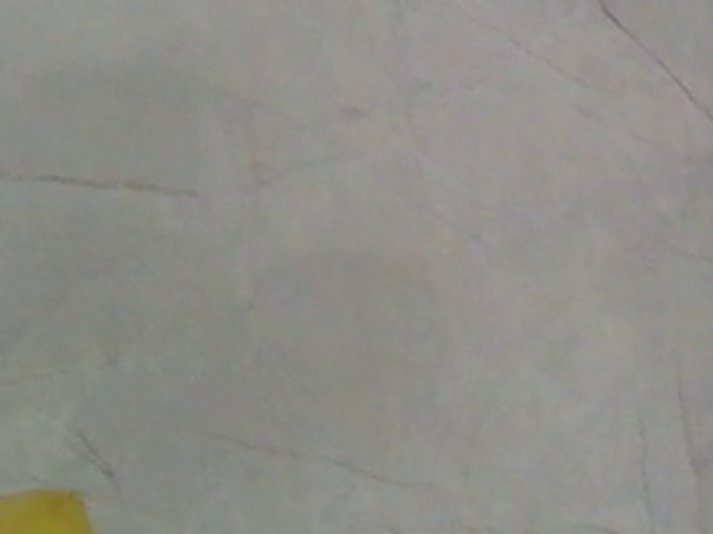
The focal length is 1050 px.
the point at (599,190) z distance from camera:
17.2 centimetres
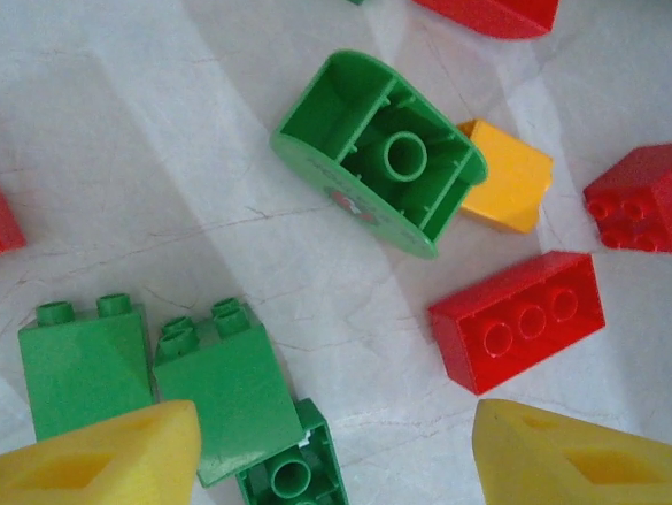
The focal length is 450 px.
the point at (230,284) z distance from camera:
15.3 centimetres
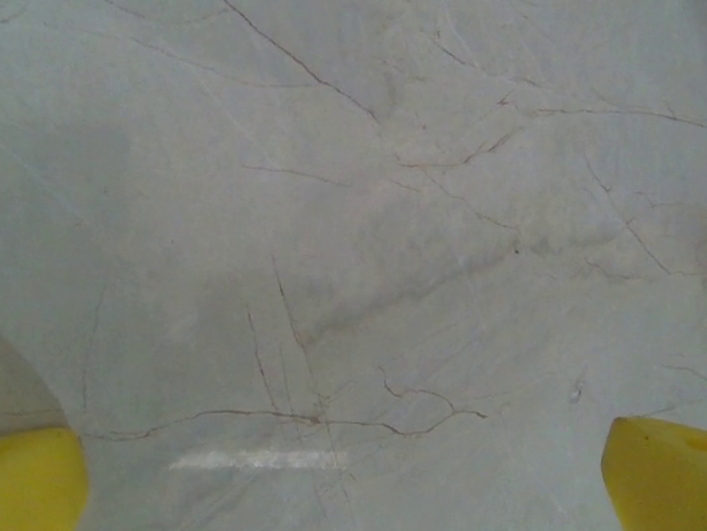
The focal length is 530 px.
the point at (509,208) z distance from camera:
13.8 centimetres
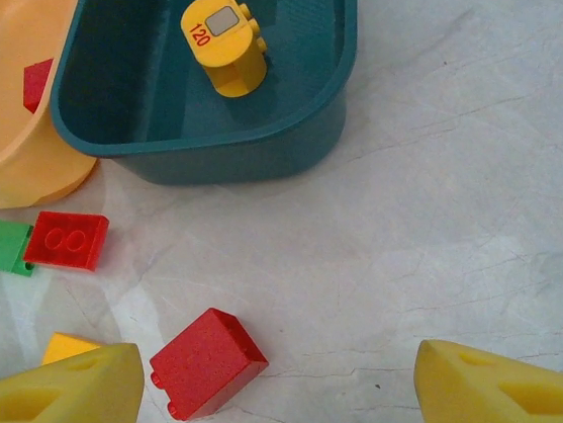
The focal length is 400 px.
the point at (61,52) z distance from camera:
22.2 centimetres
